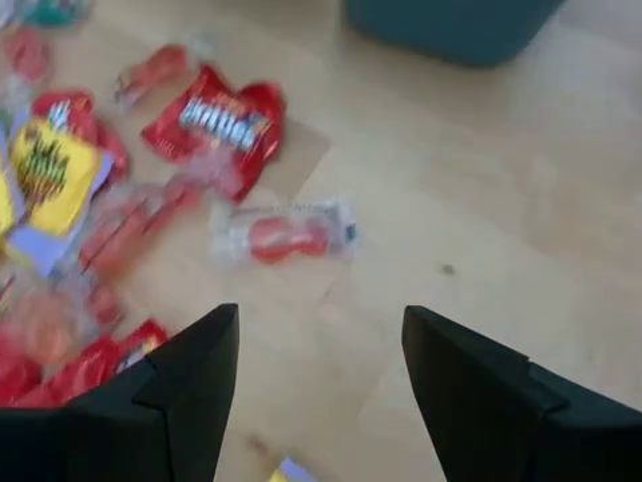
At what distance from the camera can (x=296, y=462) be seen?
0.668 feet

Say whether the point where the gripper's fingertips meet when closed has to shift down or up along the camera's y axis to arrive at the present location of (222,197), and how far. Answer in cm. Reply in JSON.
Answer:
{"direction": "up", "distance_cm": 4.5}

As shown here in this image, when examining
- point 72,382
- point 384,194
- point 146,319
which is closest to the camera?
point 72,382

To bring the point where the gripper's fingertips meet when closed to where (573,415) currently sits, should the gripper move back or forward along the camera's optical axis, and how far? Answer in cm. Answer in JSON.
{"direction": "back", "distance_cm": 5.0}

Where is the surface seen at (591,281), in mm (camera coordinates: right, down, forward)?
(135, 21, 229)

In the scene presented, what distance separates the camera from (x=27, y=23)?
11.43 inches

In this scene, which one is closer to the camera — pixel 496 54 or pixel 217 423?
pixel 217 423

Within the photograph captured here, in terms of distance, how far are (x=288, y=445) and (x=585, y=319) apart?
0.157 metres

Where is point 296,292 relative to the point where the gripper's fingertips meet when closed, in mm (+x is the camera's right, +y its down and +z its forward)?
(-14, 8, 121)

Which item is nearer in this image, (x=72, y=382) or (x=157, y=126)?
(x=72, y=382)

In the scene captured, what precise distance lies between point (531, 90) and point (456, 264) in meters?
0.119

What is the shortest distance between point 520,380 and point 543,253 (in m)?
0.185

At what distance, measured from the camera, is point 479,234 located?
9.40 inches

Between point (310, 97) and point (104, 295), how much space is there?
169 mm

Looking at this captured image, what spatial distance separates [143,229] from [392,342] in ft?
0.488

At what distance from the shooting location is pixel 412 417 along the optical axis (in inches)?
8.25

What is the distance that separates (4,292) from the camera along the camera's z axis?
8.89 inches

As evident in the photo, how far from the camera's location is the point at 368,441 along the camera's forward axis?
0.677 feet

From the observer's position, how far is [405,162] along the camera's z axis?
25.4cm

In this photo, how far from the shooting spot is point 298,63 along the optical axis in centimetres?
28.0

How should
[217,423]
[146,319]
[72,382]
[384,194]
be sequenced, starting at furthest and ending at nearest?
[384,194]
[146,319]
[72,382]
[217,423]

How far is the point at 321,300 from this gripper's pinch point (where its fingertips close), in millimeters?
120

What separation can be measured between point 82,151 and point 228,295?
121mm

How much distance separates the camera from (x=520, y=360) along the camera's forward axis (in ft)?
0.255

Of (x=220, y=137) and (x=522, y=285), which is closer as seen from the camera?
(x=522, y=285)

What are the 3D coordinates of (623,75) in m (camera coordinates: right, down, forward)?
(0.176, -0.096, 0.269)

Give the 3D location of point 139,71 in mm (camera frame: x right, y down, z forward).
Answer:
(-119, -111, 273)
